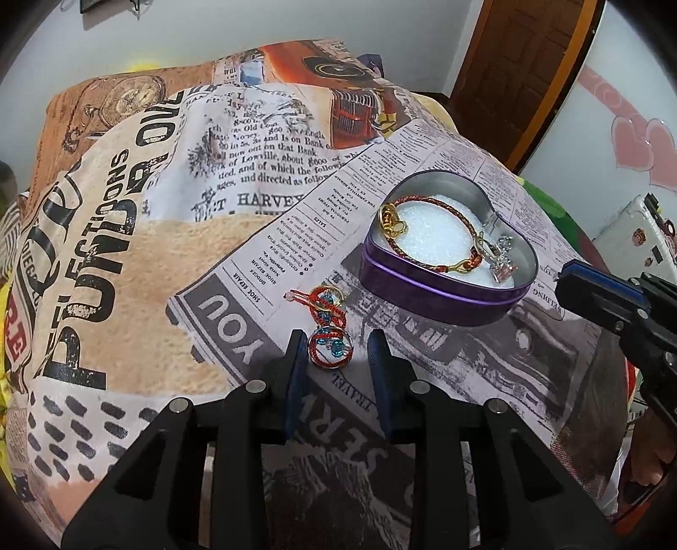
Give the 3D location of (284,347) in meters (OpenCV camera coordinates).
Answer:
(-0.026, 0.036, 0.120)

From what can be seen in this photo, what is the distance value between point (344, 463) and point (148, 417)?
9.0 centimetres

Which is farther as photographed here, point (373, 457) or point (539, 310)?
point (539, 310)

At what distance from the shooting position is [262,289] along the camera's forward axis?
0.14 m

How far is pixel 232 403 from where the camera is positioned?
68mm

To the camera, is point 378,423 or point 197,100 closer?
point 378,423

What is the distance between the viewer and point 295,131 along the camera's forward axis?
19.7 cm

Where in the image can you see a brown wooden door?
(520, 63)

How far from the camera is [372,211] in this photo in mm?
179

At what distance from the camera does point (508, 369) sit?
113 millimetres

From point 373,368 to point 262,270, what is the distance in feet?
0.28

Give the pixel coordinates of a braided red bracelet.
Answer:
(436, 232)

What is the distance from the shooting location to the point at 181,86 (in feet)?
1.03

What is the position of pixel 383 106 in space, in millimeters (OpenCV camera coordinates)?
(57, -211, 280)

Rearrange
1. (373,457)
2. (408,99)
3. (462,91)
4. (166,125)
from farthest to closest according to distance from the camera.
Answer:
(462,91)
(408,99)
(166,125)
(373,457)

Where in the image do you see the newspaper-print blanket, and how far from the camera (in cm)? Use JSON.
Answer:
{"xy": [254, 237], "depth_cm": 15.6}

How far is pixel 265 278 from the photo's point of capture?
0.14 metres

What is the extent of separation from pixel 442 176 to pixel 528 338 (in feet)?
0.40

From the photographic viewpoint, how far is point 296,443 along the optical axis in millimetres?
92
